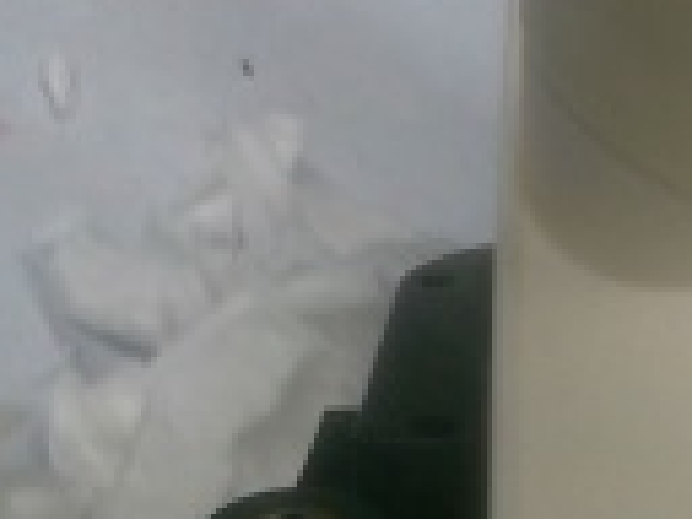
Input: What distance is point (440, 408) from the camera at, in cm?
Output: about 8.6 cm
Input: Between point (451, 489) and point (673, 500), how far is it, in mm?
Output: about 15 mm
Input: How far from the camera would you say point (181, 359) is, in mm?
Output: about 175 mm
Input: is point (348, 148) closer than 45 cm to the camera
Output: yes
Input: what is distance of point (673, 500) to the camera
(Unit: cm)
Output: about 7.5 cm
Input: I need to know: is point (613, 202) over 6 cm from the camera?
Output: yes
